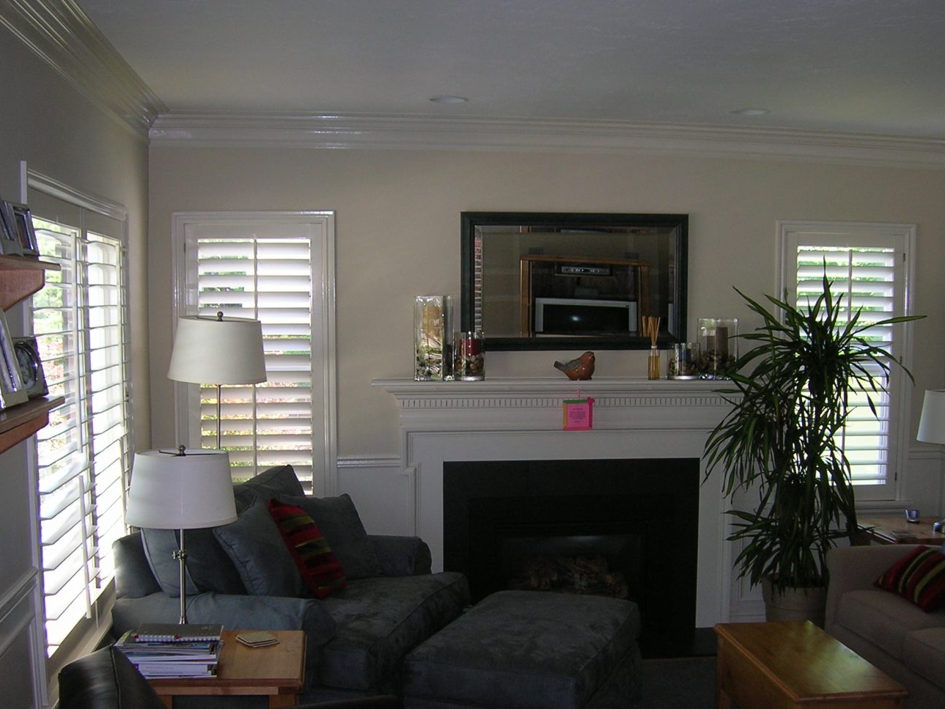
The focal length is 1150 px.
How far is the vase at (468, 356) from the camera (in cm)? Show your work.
Opposite edges: (469, 331), (468, 380)
Real size: about 23.5 cm
Size in pixels = sqrt((469 - 468)^2 + (380 - 331)^2) = 49 px
Distance = focal length * real size / size in pixels = 1150 * 23.5 / 49 = 551.5 cm
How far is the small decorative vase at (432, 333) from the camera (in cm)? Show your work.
Opposite edges: (432, 295), (432, 380)
Real size: about 40.4 cm
Size in pixels = 380 - 295 = 85 px
Distance = focal length * real size / size in pixels = 1150 * 40.4 / 85 = 546.6 cm
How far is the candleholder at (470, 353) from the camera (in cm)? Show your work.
Opposite edges: (469, 331), (469, 380)
Real size: about 23.4 cm
Size in pixels = 380 - 331 = 49 px
Distance = focal length * real size / size in pixels = 1150 * 23.4 / 49 = 549.2 cm
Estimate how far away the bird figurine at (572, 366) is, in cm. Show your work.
Opposite edges: (554, 368), (595, 356)
Real size: about 19.3 cm
Size in pixels = sqrt((595 - 554)^2 + (368 - 356)^2) = 43 px
Distance = focal length * real size / size in pixels = 1150 * 19.3 / 43 = 516.2 cm
